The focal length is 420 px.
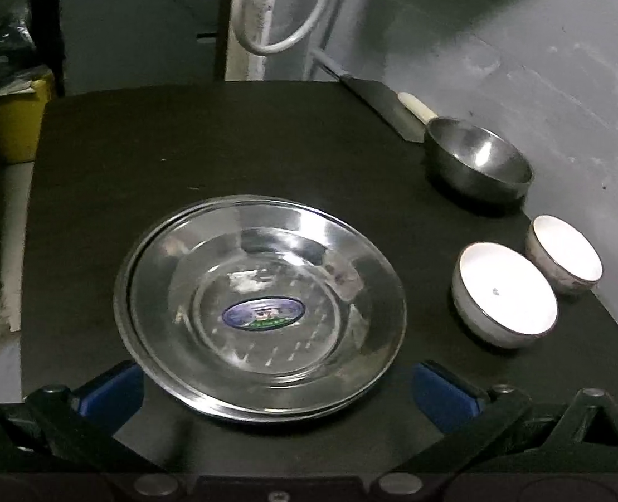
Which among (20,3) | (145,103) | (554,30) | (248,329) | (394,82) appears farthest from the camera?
(20,3)

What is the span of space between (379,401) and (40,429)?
19.3 centimetres

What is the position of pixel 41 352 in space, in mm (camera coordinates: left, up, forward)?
(154, -58, 201)

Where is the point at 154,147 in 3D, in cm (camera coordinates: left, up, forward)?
(14.4, 9.8, 36.6)

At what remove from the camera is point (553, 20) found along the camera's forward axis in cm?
32.9

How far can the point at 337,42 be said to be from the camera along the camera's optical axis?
0.68m

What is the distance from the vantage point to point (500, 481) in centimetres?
5.2

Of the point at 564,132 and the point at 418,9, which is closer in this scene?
the point at 564,132

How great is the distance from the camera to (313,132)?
1.445 ft

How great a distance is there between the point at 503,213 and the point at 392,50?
31.2cm

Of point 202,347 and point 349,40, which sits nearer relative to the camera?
point 202,347

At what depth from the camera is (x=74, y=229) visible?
0.898ft

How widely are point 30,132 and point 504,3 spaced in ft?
5.28

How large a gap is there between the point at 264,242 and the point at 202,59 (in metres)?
0.96

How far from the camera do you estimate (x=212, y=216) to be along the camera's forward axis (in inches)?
10.64

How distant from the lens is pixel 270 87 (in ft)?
1.68

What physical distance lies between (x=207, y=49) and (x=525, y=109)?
2.969 ft

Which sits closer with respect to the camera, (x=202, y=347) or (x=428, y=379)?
(x=428, y=379)

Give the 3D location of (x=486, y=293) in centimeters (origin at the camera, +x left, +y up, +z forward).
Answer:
(-13.9, -3.2, 30.4)

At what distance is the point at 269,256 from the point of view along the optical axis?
0.912 feet

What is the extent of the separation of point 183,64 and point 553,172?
38.68 inches

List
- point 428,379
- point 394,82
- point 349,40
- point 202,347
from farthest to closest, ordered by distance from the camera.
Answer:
point 349,40
point 394,82
point 202,347
point 428,379

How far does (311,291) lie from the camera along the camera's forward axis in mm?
266
